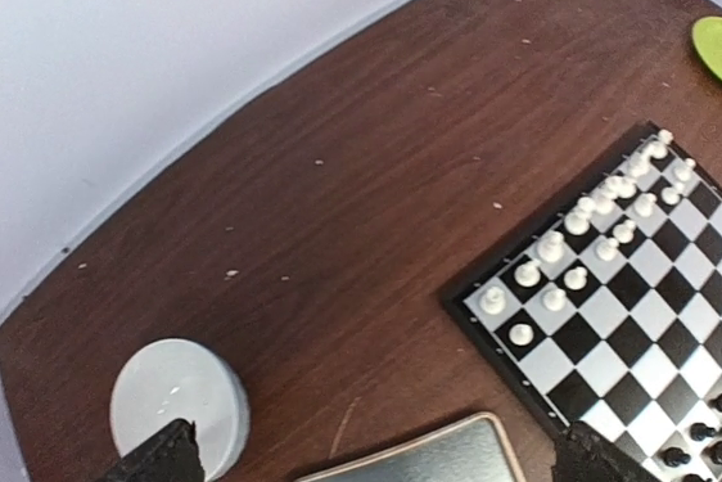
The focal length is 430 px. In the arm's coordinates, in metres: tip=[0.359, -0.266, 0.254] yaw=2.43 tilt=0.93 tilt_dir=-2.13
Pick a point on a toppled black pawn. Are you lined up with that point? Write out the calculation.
Toppled black pawn: at (700, 432)
Spot straight below the gripper: (438, 441)
Offset right in the image ≈ 0.207 m
Offset up in the image ≈ -0.021 m (measured parallel to the ground, though from here the point appears above the landing spot)
Image right, in the arm's axes = (cos(yaw), sin(yaw)) = (cos(2.43), sin(2.43)) = (-0.757, 0.653)
Image up, in the arm's axes = (-sin(yaw), cos(yaw)) = (-0.653, -0.757)
Move = offset right × image right + offset up × image up = 0.207 × (-0.757, 0.653) + (-0.021) × (-0.653, -0.757) = (-0.143, 0.151) m
Target = tip + move = (0.359, -0.266) + (-0.143, 0.151) = (0.216, -0.115) m
Distance to move = √((-0.143)² + 0.151²) = 0.208 m
Lined up (within 0.02 m)? 0.208 ≥ 0.02, so no
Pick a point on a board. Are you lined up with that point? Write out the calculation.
Board: at (646, 343)
Spot straight below the gripper: (438, 441)
Offset right in the image ≈ 0.169 m
Offset up in the image ≈ 0.057 m
Image right, in the arm's axes = (cos(yaw), sin(yaw)) = (cos(2.43), sin(2.43)) = (-0.757, 0.653)
Image up, in the arm's axes = (-sin(yaw), cos(yaw)) = (-0.653, -0.757)
Move = offset right × image right + offset up × image up = 0.169 × (-0.757, 0.653) + 0.057 × (-0.653, -0.757) = (-0.165, 0.067) m
Target = tip + move = (0.359, -0.266) + (-0.165, 0.067) = (0.194, -0.199) m
Distance to move = √((-0.165)² + 0.067²) = 0.178 m
Lined up (within 0.02 m)? 0.178 ≥ 0.02, so no
